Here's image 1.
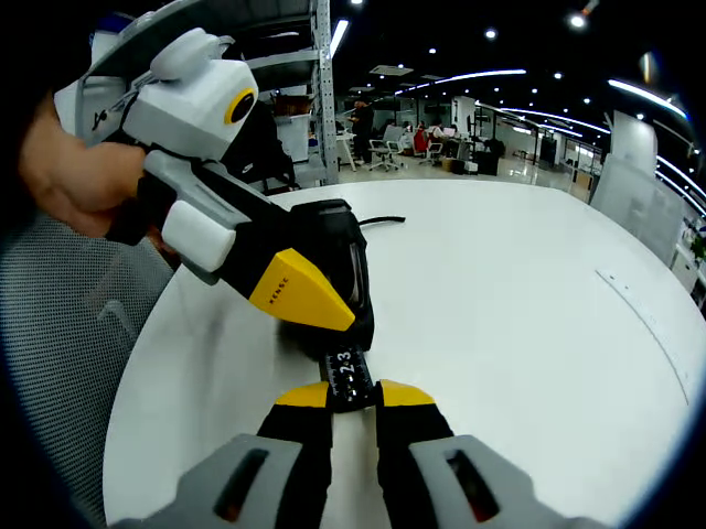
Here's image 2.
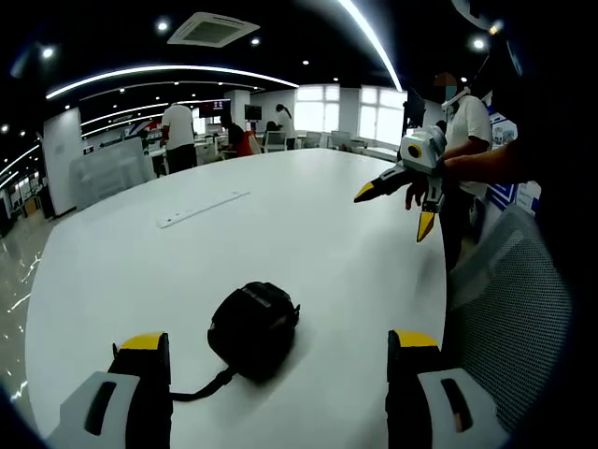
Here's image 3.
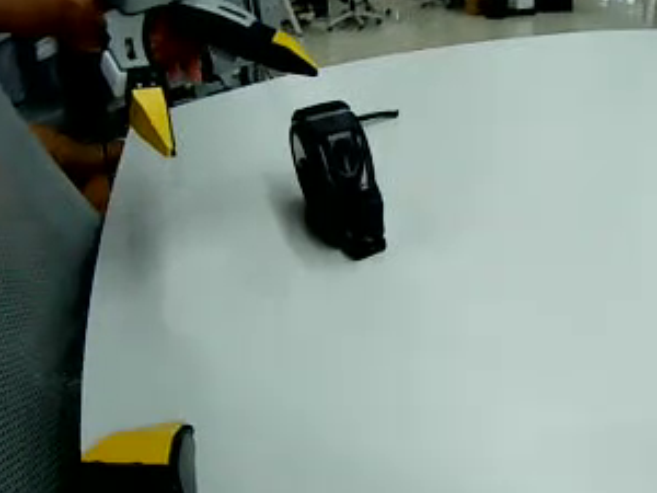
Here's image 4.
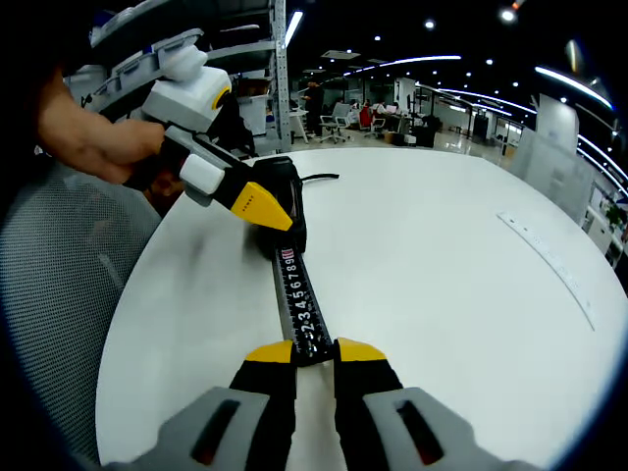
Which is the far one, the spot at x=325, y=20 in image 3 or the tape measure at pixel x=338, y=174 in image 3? the spot at x=325, y=20 in image 3
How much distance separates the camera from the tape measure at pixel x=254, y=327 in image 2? About 13.7 centimetres.
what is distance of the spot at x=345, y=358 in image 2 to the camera It's about 18.3 centimetres away.
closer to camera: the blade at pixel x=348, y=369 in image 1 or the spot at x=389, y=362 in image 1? I'd say the blade at pixel x=348, y=369 in image 1.
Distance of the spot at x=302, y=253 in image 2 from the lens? Roughly 34.7 centimetres from the viewpoint.
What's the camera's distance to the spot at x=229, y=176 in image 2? 78.3 centimetres or so.
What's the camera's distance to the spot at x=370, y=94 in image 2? 456.3 centimetres or so.
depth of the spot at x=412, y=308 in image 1 Close to 18.2 centimetres.
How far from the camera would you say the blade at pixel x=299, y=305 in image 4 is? Roughly 13.9 centimetres from the viewpoint.
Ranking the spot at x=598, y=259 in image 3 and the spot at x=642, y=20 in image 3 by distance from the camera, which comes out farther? That would be the spot at x=642, y=20 in image 3.
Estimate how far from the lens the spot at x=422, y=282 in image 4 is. The spot at x=422, y=282 in image 4 sits about 17.2 centimetres away.
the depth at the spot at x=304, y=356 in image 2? The spot at x=304, y=356 in image 2 sits about 18.7 centimetres away.
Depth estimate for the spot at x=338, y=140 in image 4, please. 395.3 centimetres from the camera.
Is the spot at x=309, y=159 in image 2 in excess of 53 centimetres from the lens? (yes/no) yes
